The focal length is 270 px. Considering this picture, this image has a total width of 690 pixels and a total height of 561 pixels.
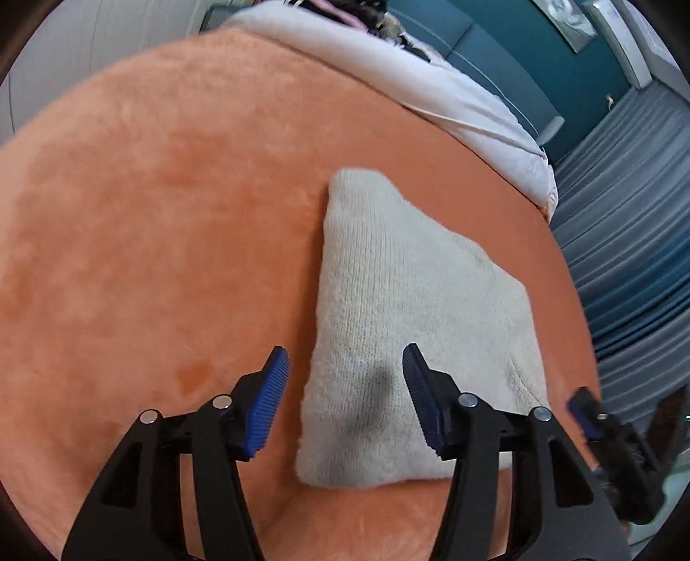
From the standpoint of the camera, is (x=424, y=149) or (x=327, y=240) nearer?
(x=327, y=240)

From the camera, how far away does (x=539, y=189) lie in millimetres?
1052

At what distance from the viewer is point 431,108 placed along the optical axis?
0.696m

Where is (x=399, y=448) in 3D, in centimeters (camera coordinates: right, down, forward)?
(3.1, 9.4, 12.8)

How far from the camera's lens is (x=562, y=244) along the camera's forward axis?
57.43 inches

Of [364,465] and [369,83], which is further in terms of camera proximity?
[369,83]

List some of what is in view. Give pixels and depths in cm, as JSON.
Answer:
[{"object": "white sheet", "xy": [431, 90], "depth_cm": 65.0}, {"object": "folded cream knitted garment", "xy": [424, 295], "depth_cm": 19.0}, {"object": "orange plush bed cover", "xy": [172, 215], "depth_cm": 18.0}]

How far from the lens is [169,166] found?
0.643 ft

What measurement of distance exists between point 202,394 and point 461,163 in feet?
2.592

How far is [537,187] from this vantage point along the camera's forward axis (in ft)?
3.416

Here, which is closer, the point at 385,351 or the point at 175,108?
the point at 385,351

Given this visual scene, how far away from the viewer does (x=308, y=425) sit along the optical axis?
0.130 metres

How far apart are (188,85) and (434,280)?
1.404 feet

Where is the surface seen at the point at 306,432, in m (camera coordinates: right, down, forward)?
(-0.021, 0.082, 0.130)

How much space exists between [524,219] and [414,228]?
858 mm

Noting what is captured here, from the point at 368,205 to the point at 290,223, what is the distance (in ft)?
0.243

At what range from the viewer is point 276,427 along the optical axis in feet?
0.497

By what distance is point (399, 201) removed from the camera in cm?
25.2
